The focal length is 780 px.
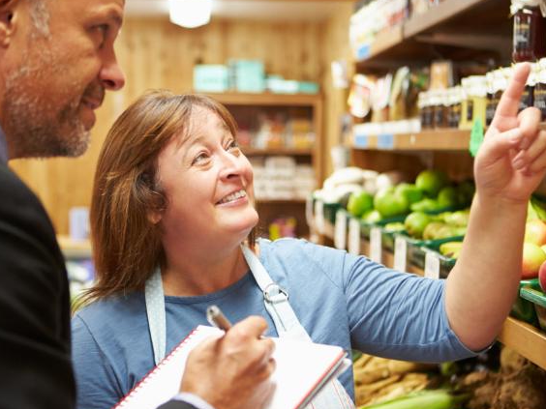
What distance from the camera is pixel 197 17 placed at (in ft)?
20.6

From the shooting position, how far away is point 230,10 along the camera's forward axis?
7222mm

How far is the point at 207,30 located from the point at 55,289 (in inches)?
279

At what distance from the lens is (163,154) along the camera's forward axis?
5.77 ft

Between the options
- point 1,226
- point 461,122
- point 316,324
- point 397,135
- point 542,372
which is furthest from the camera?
point 397,135

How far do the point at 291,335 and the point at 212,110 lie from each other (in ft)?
1.81

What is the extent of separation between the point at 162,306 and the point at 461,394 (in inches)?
43.5

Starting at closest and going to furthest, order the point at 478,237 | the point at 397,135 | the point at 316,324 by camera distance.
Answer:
1. the point at 478,237
2. the point at 316,324
3. the point at 397,135

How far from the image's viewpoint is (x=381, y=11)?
322cm

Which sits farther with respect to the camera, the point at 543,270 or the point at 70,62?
the point at 543,270

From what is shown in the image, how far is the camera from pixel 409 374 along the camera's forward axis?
8.87 feet

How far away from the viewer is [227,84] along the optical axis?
7356 mm

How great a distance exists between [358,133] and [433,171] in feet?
2.29

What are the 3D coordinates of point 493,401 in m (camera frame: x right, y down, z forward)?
(0.60, 0.54, 2.11)

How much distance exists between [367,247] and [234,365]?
188cm

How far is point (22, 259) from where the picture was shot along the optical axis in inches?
34.3

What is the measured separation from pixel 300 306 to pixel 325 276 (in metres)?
0.10

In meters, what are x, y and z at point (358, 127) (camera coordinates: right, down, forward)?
(0.42, -0.38, 3.84)

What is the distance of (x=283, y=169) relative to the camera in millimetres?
7398

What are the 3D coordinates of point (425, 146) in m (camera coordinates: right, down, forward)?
(0.51, -0.19, 2.61)

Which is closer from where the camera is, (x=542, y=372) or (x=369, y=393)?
(x=542, y=372)

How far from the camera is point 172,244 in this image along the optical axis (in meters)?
1.78
